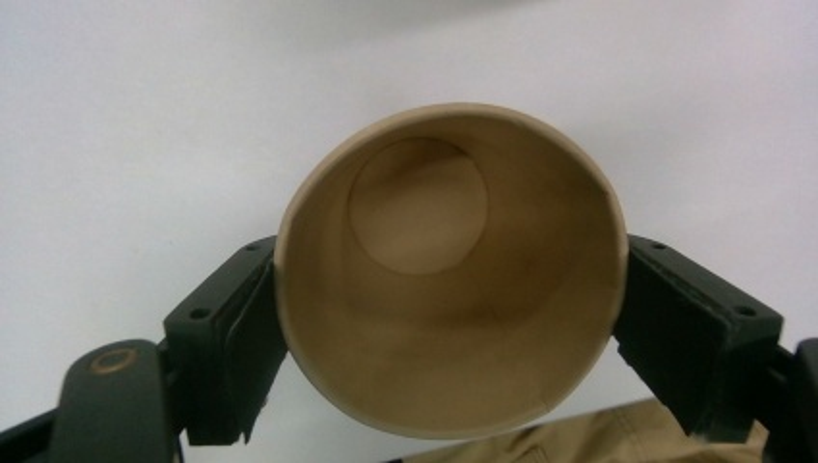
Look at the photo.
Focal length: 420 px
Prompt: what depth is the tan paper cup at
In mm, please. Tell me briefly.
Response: I'd say 166 mm.

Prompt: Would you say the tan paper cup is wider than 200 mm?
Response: No

